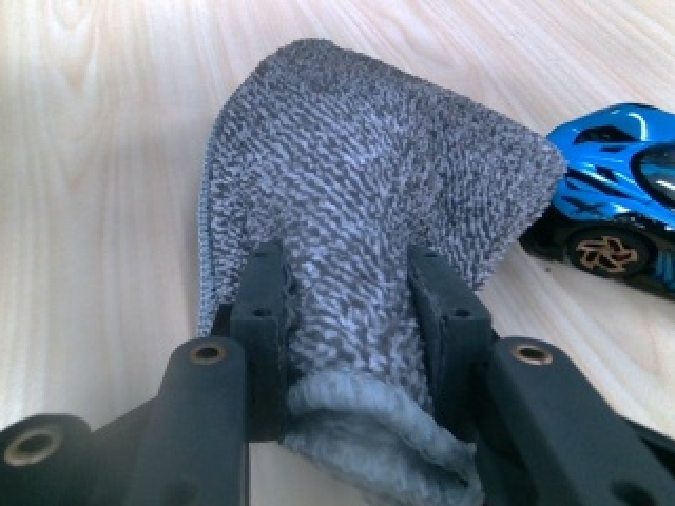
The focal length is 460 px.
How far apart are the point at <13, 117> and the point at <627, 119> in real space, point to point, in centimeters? Roughly 25.9 centimeters
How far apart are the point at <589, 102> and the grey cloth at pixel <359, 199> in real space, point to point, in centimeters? Roughly 17.5 centimeters
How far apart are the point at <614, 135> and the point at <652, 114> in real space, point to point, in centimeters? Roughly 1.5 centimeters
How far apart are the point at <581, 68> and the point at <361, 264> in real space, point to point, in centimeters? Roughly 20.9 centimeters
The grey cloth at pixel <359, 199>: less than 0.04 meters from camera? No
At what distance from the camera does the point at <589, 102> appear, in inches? Roughly 8.7 inches
